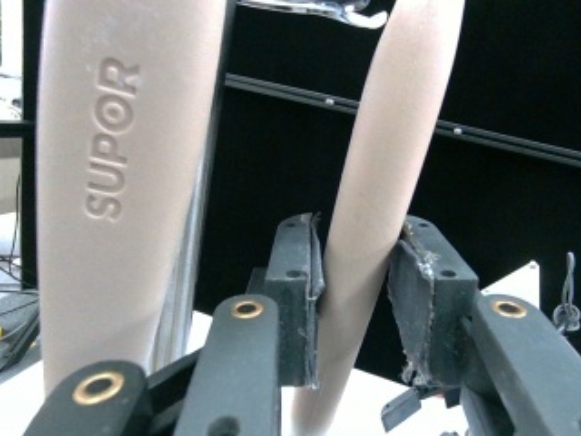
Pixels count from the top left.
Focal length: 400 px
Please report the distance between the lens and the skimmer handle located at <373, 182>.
The depth is 3.3 inches.

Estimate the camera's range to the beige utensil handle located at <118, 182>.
I'd estimate 2.1 inches.

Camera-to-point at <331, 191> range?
I'd say 48.2 inches.

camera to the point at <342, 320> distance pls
Somewhere near 4.0 inches.

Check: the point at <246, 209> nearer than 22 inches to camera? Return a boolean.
False

